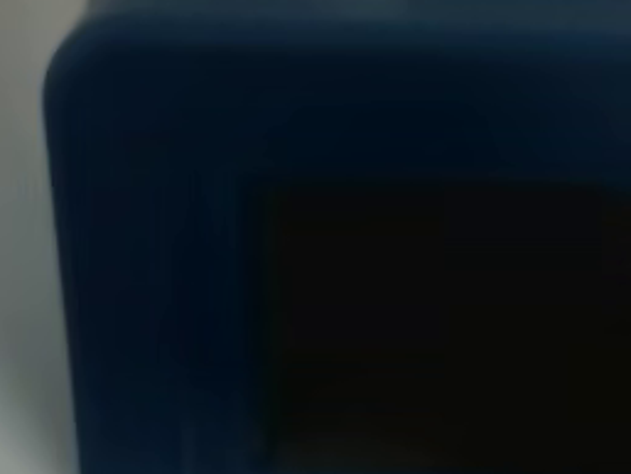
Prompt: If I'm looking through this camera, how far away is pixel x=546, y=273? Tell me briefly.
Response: Roughly 8.7 cm.

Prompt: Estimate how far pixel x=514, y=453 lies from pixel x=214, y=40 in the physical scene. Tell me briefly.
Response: The distance is about 3.1 cm.

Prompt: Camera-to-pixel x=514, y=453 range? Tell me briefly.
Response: Maybe 9.2 cm.

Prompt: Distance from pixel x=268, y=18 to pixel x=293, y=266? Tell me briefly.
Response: I get 1.5 cm.

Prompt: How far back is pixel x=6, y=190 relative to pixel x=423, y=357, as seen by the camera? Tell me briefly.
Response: 2.0 cm, approximately.

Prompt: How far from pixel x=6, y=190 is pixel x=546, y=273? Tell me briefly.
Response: 4.3 cm

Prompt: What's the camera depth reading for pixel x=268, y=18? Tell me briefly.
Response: Roughly 8.5 cm.

